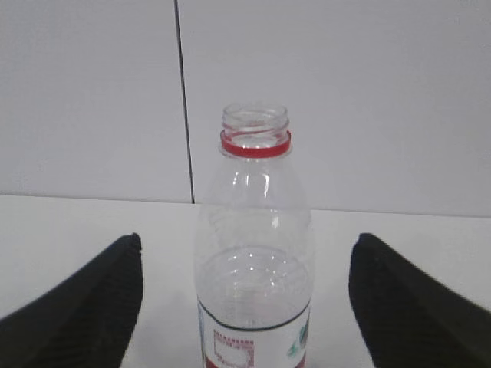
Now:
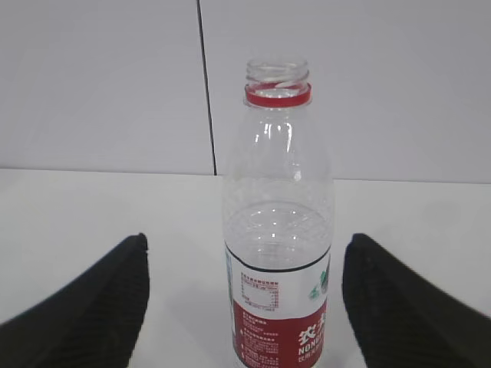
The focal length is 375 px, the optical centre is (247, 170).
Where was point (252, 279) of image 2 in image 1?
[225, 337]
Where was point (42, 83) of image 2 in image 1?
[12, 105]
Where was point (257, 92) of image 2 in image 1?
[233, 141]
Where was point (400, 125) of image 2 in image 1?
[379, 157]
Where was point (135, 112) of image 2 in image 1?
[109, 137]
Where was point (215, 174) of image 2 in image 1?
[192, 202]
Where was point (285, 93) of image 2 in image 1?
[263, 144]
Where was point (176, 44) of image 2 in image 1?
[154, 70]
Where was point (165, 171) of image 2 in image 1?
[139, 198]
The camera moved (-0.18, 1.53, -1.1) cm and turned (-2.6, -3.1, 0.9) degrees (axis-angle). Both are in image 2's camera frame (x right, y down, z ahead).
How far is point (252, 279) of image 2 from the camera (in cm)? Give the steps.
Match in image 1: (225, 337)
Lens distortion: small
With the camera's turn undone = (225, 337) rotated by (2.6, 3.1, -0.9) degrees = (248, 317)
Disparity in y = 317 - 279 = 38 px
Pixels from centre = 317 - 170 = 147 px
Depth = (focal length * move down - pixels from centre * move ahead) / disparity = (375 * 1.53 - 147 * (-1.1)) / 38 = (573.75 - (-161.7)) / 38 = 735.45 / 38 = 19.4 cm
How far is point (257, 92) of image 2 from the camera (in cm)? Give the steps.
Match in image 1: (233, 141)
Lens distortion: small
With the camera's turn undone = (233, 141) rotated by (2.6, 3.1, -0.9) degrees = (253, 124)
Disparity in y = 124 - 92 = 32 px
Pixels from centre = 124 - 170 = -46 px
Depth = (focal length * move down - pixels from centre * move ahead) / disparity = (375 * 1.53 - (-46) * (-1.1)) / 32 = (573.75 - 50.6) / 32 = 523.15 / 32 = 16.3 cm
